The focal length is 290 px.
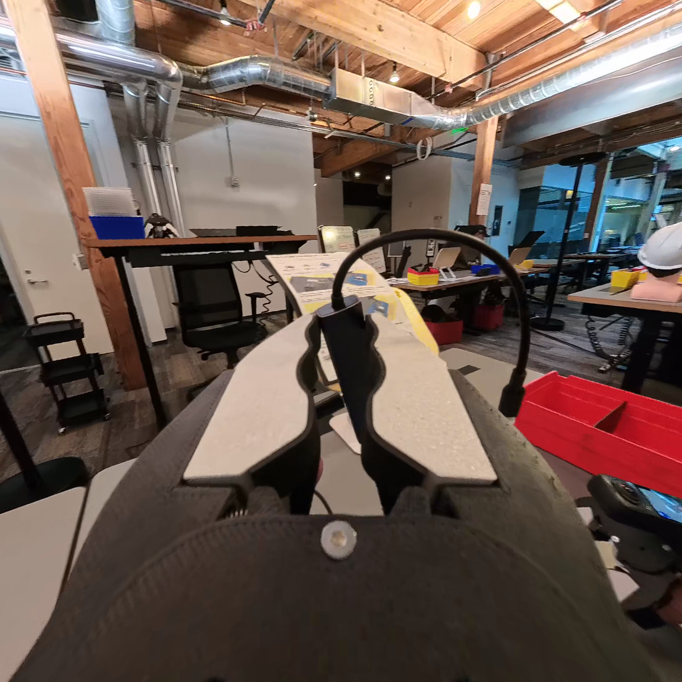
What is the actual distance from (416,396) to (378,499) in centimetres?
51.2

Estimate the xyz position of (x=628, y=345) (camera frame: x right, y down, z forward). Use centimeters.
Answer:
(281.4, 4.0, 280.4)

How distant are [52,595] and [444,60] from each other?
5.147 meters

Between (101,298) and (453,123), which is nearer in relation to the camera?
(101,298)

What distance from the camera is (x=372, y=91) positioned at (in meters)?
3.279

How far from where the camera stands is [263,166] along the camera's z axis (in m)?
4.418

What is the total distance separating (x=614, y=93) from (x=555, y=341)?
284.3cm

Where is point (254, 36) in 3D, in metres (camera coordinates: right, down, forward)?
(-0.998, -3.518, 3.301)

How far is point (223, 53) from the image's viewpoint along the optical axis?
329.5cm

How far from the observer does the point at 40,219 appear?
9.474 ft

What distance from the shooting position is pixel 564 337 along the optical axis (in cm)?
331.5

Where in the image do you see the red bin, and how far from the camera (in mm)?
(609, 435), 498 mm

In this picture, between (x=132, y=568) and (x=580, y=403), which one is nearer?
(x=132, y=568)

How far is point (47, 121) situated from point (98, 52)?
2.298ft

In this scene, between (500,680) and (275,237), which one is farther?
(275,237)

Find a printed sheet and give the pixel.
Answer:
(328, 279)

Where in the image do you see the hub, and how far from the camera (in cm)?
(348, 369), 14.2 cm

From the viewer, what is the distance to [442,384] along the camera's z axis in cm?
8.6

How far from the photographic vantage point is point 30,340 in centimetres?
172.2

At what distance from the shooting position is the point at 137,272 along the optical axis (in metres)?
3.365
